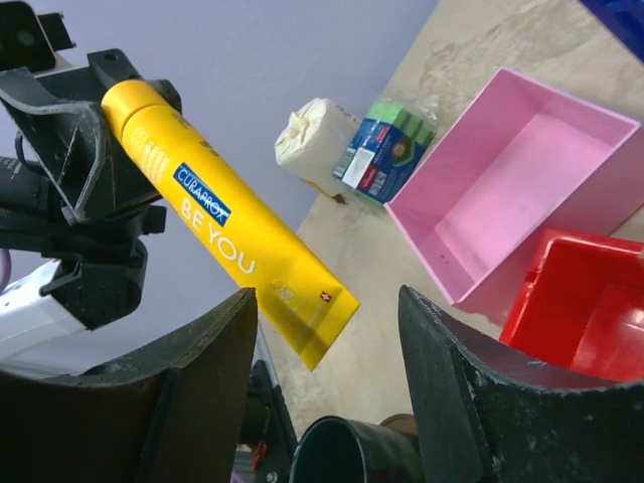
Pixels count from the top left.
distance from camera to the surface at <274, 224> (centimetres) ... 14.0
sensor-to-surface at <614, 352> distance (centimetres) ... 26.5
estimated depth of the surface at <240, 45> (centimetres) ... 59.0
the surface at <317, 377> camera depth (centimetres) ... 51.8
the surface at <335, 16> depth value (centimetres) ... 61.4
